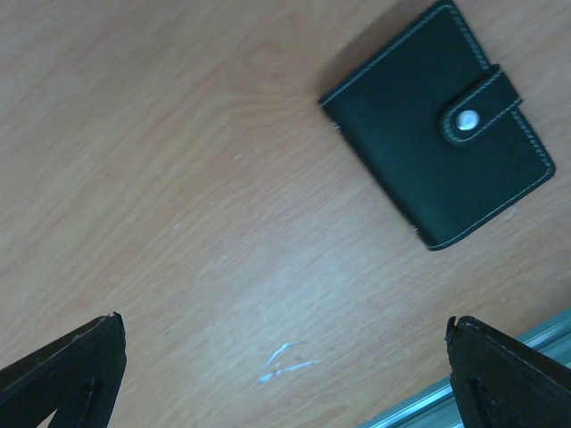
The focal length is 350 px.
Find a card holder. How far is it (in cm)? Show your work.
Position in the image: (429, 115)
Edges: (382, 49), (501, 210)
Apparent size = sqrt((501 - 382)^2 + (210 - 49)^2) = 200 px
True size: about 10.4 cm
Depth = focal length * true size / apparent size = 350 * 10.4 / 200 = 18.2 cm
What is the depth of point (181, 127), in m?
0.20
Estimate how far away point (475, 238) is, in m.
0.21
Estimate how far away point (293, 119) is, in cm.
19.6
